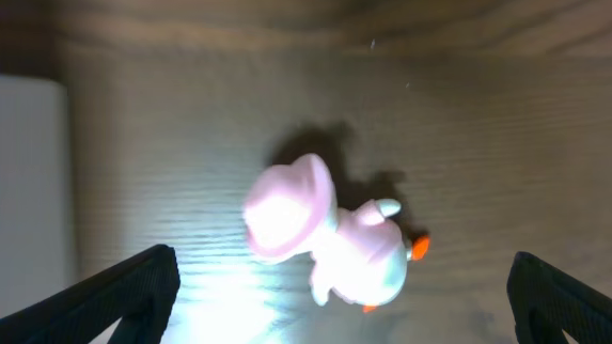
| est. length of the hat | 6.3 cm |
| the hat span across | 4.3 cm |
